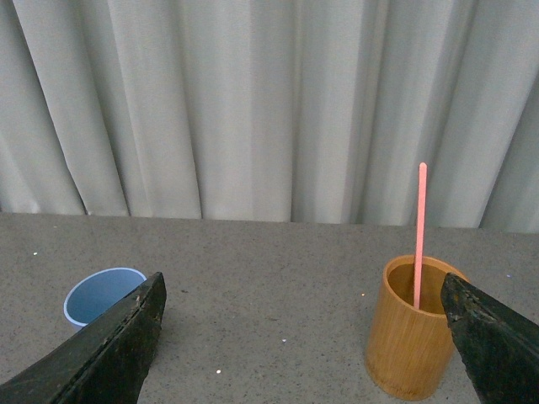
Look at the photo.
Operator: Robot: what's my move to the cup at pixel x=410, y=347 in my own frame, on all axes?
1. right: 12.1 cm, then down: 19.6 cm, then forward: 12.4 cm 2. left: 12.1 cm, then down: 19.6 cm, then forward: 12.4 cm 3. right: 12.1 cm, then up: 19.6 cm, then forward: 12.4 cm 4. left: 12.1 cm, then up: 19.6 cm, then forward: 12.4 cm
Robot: 1.
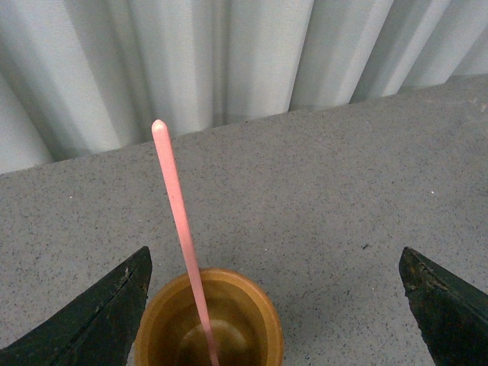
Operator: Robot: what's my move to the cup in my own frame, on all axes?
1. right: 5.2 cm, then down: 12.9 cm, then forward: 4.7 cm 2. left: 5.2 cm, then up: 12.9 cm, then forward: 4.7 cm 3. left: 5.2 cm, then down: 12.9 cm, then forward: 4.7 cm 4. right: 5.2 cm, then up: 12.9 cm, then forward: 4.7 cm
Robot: 3.
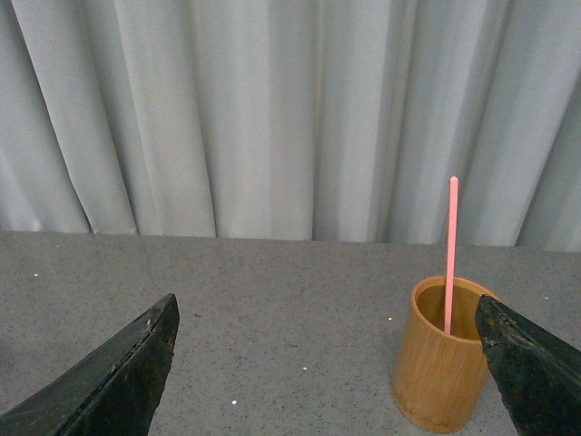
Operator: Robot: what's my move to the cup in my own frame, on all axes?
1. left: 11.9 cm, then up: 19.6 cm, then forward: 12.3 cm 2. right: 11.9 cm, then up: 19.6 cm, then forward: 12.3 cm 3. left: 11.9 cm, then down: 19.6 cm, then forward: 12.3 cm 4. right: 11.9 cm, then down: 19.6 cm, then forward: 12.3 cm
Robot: 4.
